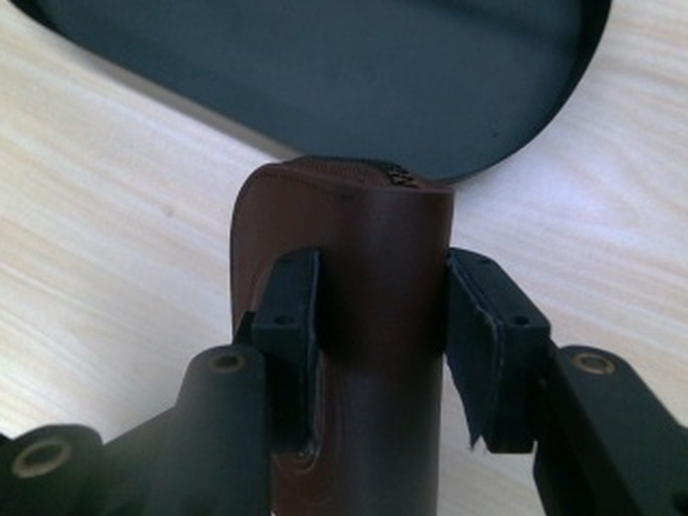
* **the brown leather pouch at (x=357, y=226) vs point (x=162, y=299) nearer:** brown leather pouch at (x=357, y=226)
* **lens-to-point (x=493, y=357) distance (metres):** 0.07
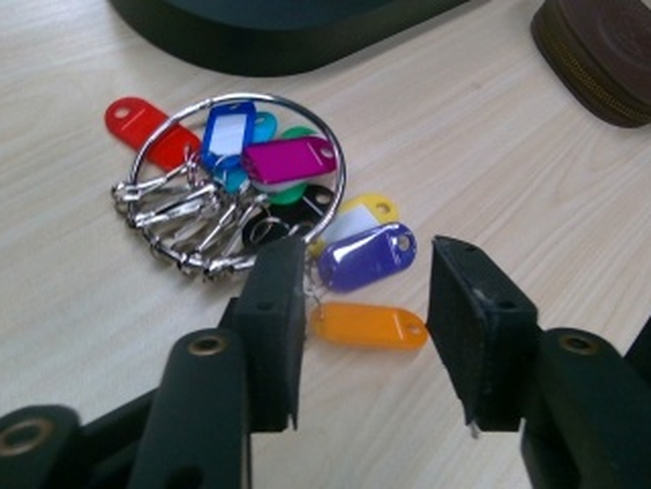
* **the orange tag at (x=367, y=327) vs point (x=306, y=145) nearer:** orange tag at (x=367, y=327)
* **lens-to-point (x=273, y=377) distance (metres):** 0.08
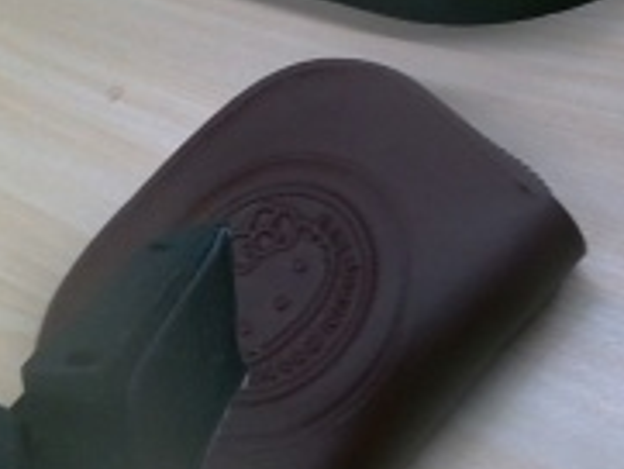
* **the pouch at (x=380, y=256) vs point (x=25, y=415) nearer:** point (x=25, y=415)
* **lens-to-point (x=436, y=312) distance (metres):** 0.14
